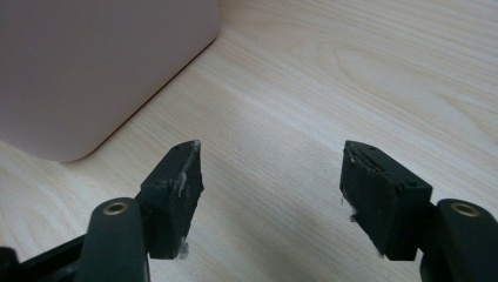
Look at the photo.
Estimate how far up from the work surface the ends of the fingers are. The tips are 2.7 cm up.
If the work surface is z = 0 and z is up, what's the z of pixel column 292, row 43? It's 0.0 cm up.
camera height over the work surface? The camera is at 12.9 cm.
